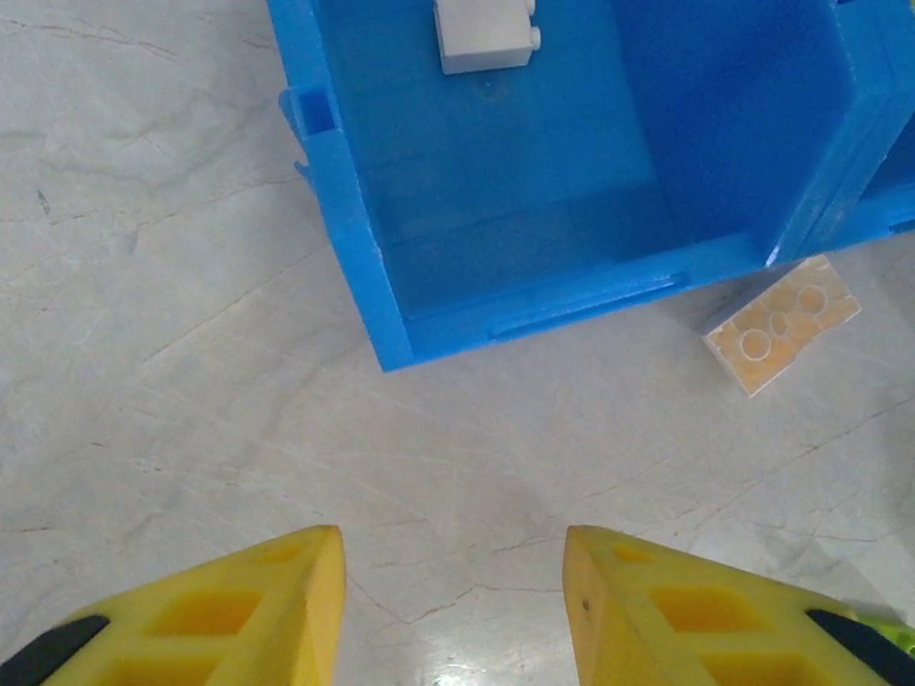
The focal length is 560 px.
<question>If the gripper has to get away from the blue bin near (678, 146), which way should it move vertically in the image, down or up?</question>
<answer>down</answer>
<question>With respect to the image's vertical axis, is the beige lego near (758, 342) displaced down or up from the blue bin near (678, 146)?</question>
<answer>down</answer>
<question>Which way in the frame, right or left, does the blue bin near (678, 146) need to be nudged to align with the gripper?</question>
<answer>left</answer>
